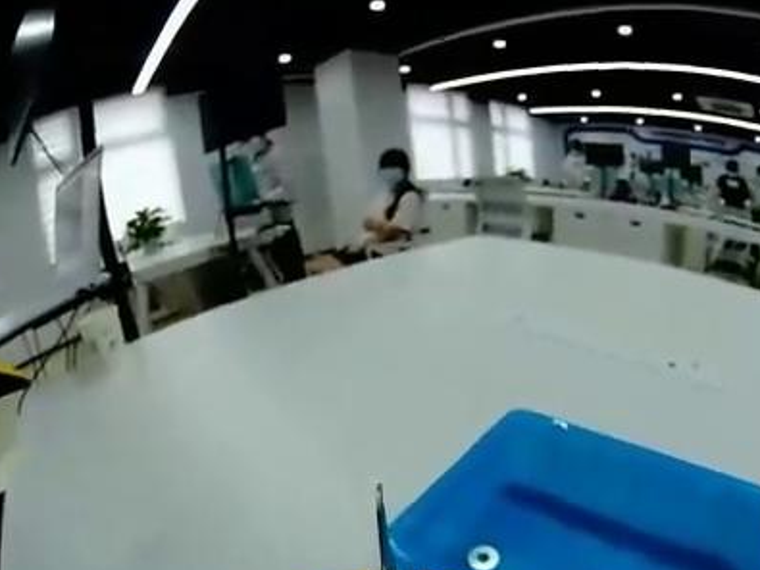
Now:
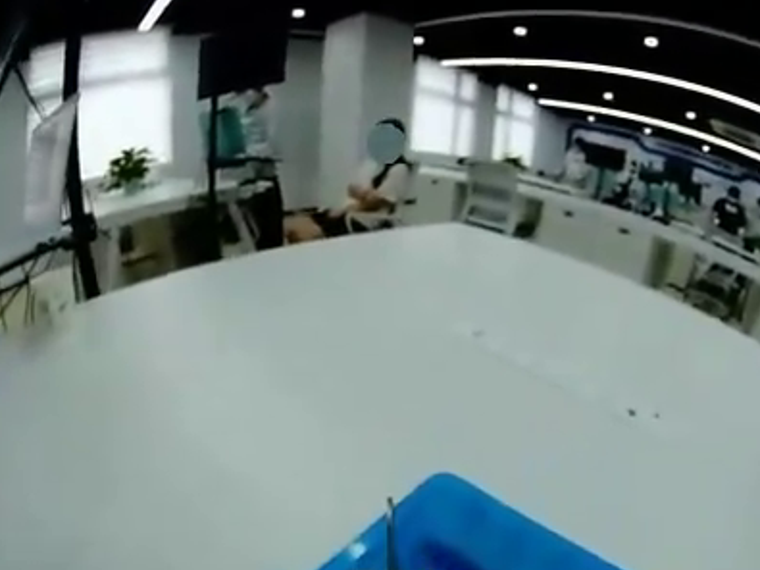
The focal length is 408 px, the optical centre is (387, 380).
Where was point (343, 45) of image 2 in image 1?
[333, 84]
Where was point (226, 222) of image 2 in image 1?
[250, 271]
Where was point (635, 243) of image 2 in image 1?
[648, 232]
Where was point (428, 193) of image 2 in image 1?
[440, 220]
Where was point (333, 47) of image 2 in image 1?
[324, 87]
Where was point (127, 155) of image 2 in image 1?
[142, 215]
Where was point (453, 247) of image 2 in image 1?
[476, 255]
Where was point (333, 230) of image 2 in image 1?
[357, 260]
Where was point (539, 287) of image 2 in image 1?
[565, 277]
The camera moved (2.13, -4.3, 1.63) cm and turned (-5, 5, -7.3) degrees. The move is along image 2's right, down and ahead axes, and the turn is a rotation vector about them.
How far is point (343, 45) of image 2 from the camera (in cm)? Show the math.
In image 1: (333, 84)
Lens distortion: too large to triangulate
Depth by eye ≈ 303.1 cm
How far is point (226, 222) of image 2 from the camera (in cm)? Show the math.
In image 1: (250, 271)
Lens distortion: too large to triangulate
Depth by eye ≈ 203.3 cm
